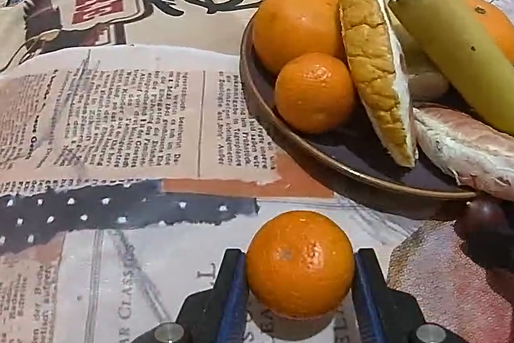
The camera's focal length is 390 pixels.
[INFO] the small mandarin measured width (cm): 3.2
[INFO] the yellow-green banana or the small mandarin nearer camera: small mandarin
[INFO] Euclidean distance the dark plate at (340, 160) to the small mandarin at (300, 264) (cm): 7.3
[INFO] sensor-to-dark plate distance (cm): 17.1
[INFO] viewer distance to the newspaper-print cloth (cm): 16.9
